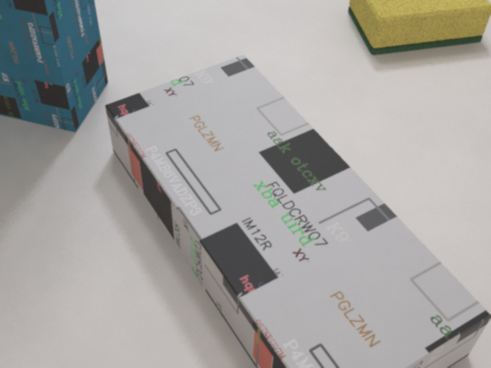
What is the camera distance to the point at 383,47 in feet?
1.682

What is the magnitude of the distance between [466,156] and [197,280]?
0.203 m

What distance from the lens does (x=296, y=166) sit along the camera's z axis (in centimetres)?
38.0

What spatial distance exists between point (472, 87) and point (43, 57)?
30.4 centimetres

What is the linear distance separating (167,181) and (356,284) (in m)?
0.118

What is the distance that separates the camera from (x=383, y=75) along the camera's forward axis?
19.72 inches

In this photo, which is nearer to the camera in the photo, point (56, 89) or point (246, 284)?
point (246, 284)

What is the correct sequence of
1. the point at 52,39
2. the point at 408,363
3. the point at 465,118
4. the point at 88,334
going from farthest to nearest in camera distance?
the point at 465,118
the point at 52,39
the point at 88,334
the point at 408,363

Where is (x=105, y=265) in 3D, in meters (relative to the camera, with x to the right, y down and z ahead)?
(-0.080, 0.047, 0.384)

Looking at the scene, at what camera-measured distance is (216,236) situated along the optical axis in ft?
1.137

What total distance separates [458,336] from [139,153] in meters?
0.197

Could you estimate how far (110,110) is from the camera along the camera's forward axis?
40.6 centimetres

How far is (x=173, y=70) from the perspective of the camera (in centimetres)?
49.8

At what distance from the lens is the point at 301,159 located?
38.4 cm

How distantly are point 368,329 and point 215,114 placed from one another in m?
0.163

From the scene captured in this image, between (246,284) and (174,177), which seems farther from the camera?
(174,177)

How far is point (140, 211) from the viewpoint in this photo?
410 millimetres

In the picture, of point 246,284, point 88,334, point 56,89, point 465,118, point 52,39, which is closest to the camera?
point 246,284

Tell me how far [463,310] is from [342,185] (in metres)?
0.093

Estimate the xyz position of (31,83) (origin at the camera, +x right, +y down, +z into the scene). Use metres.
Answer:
(-0.137, -0.065, 0.428)

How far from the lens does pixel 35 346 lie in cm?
35.0

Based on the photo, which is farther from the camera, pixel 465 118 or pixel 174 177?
pixel 465 118

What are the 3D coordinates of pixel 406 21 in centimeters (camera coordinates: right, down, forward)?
(11.9, -12.1, 49.7)
